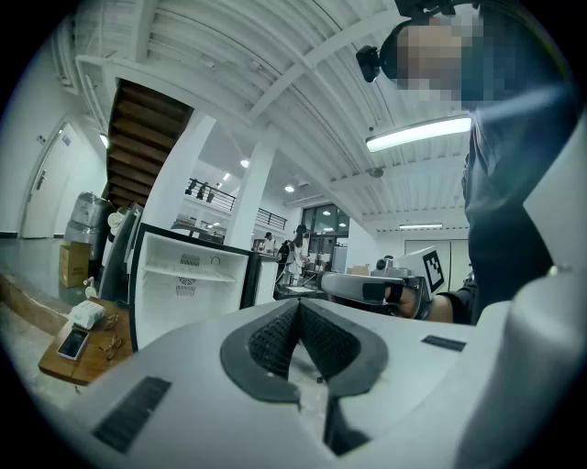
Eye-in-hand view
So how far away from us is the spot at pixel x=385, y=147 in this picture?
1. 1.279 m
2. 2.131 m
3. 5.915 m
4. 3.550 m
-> 1
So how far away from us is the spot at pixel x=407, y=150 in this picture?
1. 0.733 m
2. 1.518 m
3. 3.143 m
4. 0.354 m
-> 2
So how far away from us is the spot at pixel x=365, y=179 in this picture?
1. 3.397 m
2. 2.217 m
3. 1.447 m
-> 2
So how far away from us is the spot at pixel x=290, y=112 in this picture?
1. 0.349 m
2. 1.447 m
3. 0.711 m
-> 2
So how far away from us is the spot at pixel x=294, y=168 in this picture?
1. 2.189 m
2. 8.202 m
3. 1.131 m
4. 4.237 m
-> 1
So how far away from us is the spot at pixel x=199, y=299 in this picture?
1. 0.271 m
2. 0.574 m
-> 2
